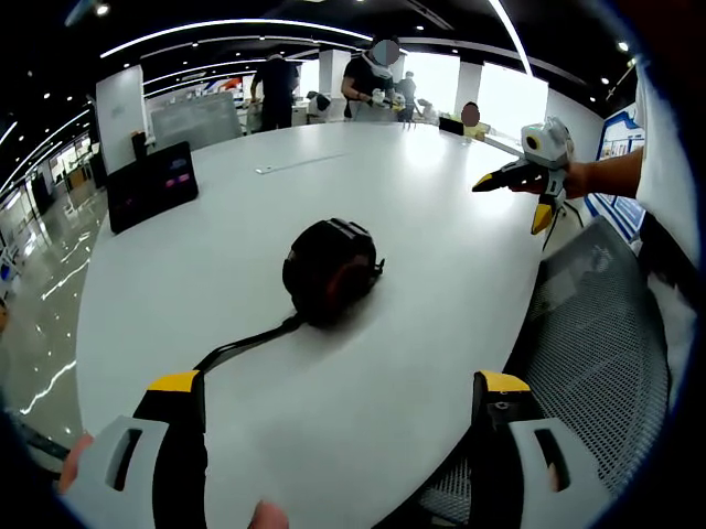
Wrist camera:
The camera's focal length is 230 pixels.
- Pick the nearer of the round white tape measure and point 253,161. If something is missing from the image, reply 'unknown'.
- unknown
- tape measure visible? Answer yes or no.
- Yes.
